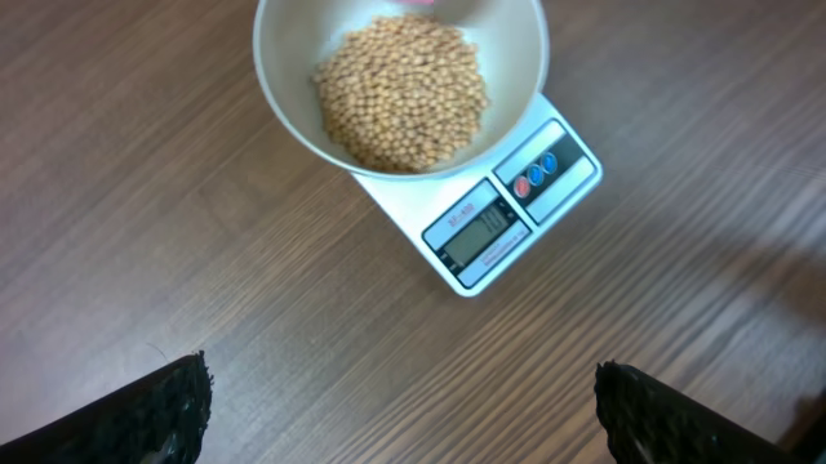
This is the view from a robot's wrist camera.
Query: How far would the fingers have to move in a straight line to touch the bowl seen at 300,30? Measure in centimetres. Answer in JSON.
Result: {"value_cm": 25.8}
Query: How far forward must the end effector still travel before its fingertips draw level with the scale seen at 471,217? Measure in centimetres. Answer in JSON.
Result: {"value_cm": 21.3}
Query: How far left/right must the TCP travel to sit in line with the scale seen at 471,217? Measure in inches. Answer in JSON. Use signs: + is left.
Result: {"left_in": -1.7}
